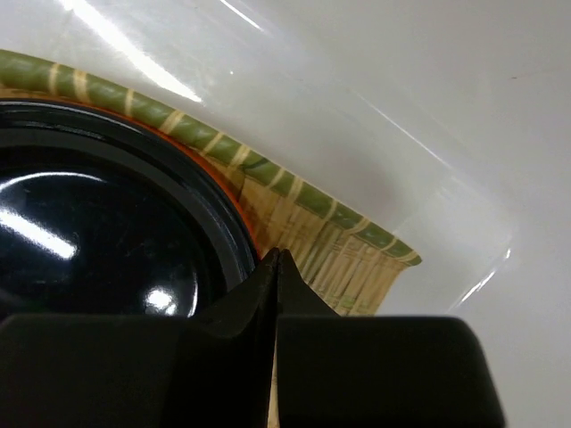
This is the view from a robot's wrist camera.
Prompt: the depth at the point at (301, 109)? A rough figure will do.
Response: 16 centimeters

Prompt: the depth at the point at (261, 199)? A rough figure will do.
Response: 14 centimeters

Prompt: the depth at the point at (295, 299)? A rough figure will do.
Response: 9 centimeters

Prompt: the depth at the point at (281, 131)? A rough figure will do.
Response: 16 centimeters

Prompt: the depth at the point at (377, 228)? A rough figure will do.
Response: 14 centimeters

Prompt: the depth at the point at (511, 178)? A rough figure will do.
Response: 18 centimeters

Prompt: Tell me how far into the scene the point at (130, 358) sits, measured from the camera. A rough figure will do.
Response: 3 centimeters

